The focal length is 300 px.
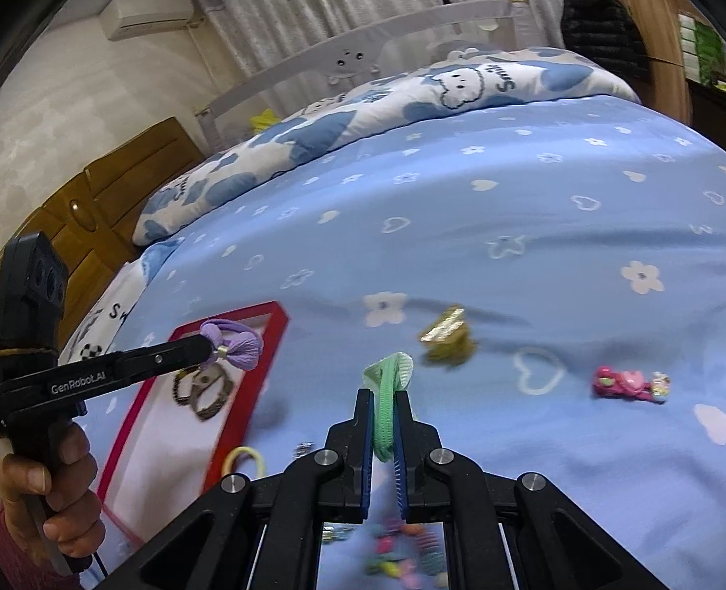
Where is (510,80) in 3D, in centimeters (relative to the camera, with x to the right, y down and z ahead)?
(41.8, -65.0, 64.5)

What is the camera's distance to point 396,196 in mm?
436

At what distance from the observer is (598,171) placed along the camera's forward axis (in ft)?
1.00

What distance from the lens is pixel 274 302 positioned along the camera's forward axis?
0.32m

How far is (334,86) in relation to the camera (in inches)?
48.99

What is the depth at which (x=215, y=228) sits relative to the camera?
76.1 cm

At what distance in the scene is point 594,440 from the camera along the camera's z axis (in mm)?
117

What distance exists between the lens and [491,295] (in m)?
0.23

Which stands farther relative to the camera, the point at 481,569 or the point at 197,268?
the point at 197,268

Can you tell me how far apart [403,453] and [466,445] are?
0.11 metres

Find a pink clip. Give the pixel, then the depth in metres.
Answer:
(627, 384), 0.125 metres

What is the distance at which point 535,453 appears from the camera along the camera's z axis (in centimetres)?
13.1

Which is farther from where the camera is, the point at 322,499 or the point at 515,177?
the point at 515,177

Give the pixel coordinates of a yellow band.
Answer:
(245,460)

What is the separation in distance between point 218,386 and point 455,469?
0.956 ft

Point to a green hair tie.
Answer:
(387,401)

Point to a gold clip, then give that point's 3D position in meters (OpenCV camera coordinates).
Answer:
[446, 342], at (0.057, 0.032, 0.199)

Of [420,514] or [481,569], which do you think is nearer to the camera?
[481,569]

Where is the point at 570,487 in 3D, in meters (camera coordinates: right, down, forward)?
(0.108, 0.099, 0.105)

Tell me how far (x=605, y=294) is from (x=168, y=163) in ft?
5.88

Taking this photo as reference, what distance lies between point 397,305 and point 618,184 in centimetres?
34.2
